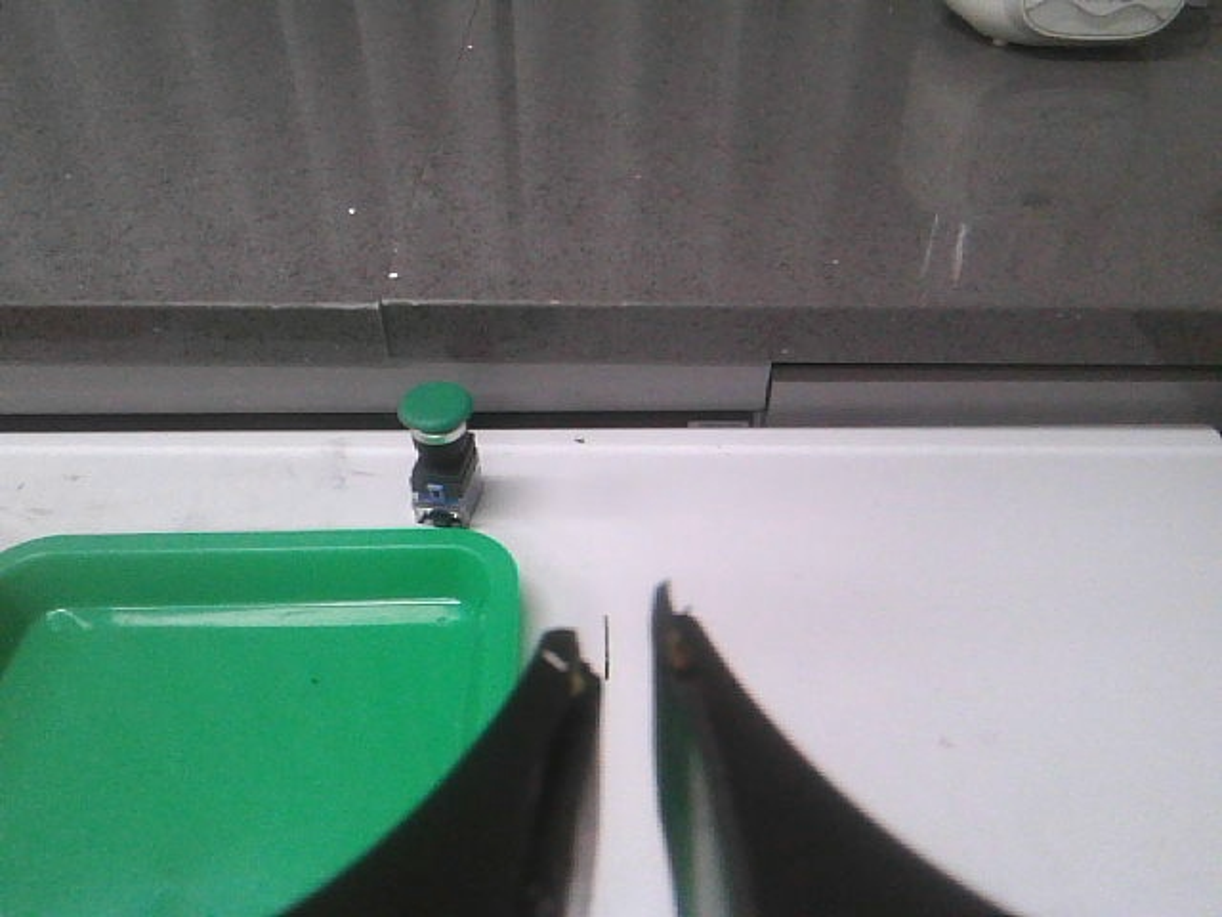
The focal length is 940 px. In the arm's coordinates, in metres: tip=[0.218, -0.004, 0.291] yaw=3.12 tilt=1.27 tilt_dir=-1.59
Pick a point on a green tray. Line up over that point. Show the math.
Green tray: at (231, 707)
Where the gripper would land: below the image
Error right in the image ≈ -0.181 m
Error up in the image ≈ 0.190 m
Image right, in the arm's axes = (cos(yaw), sin(yaw)) = (cos(3.12), sin(3.12)) = (-1.000, 0.022)
Image up, in the arm's axes = (-sin(yaw), cos(yaw)) = (-0.022, -1.000)
Move = error right · image right + error up · image up = -0.181 · (-1.000, 0.022) + 0.190 · (-0.022, -1.000) = (0.177, -0.194) m
Goal = tip + move = (0.218, -0.004) + (0.177, -0.194) = (0.395, -0.198) m
Distance to move = √(0.177² + (-0.194)²) = 0.263 m
Already lined up (within 0.02 m)? 0.263 ≥ 0.02, so no
